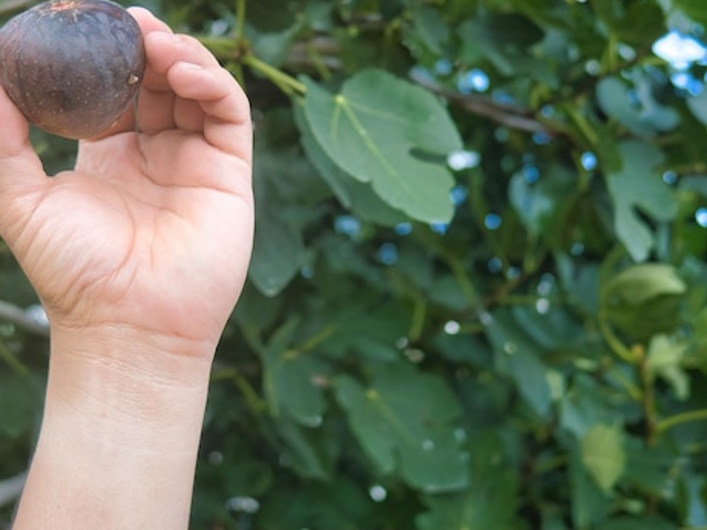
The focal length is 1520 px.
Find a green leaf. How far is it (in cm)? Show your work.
Location: (388, 140)
Edges: (305, 80), (453, 207)
Size in the image = sqrt((453 - 305)^2 + (207 - 80)^2) = 195 px
Real size: about 8.0 cm
Distance from the camera = focal length * real size / size in the image = 1520 * 8.0 / 195 = 62.4 cm
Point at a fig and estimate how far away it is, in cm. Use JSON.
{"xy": [71, 65], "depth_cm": 52.6}
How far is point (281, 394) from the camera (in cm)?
73.7
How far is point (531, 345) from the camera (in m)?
0.799
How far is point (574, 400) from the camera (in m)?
0.775
